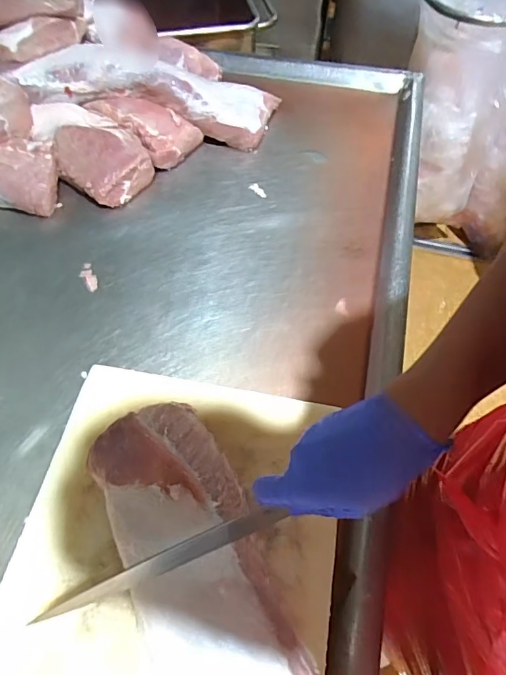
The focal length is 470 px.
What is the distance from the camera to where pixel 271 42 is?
6.756 feet

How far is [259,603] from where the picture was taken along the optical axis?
394 millimetres

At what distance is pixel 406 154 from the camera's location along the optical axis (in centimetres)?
80.6

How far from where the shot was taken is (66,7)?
0.802m

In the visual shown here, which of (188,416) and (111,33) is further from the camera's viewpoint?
(111,33)

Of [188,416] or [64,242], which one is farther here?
[64,242]

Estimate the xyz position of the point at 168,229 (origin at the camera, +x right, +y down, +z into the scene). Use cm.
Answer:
(-13.0, -16.7, 72.2)

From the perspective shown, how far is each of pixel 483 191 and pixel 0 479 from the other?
1758 millimetres

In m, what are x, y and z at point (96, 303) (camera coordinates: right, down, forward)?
(-0.216, -0.047, 0.645)

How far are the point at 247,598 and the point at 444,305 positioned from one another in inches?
60.78

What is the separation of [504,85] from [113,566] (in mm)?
1416

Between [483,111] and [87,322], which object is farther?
[483,111]

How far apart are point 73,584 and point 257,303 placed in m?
0.390

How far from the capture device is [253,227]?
2.394 feet

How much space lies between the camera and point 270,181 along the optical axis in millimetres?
784

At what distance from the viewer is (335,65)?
0.949m

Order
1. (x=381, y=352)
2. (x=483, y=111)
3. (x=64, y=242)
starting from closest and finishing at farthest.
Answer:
(x=381, y=352)
(x=64, y=242)
(x=483, y=111)

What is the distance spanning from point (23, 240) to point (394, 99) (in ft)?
2.425

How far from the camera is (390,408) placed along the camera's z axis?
13.49 inches

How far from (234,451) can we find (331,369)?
0.530 ft

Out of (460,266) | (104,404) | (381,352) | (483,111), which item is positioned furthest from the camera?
(460,266)

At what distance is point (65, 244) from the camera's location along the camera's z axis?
2.317 feet

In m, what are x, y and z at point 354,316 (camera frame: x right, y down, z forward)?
(0.136, -0.028, 0.629)
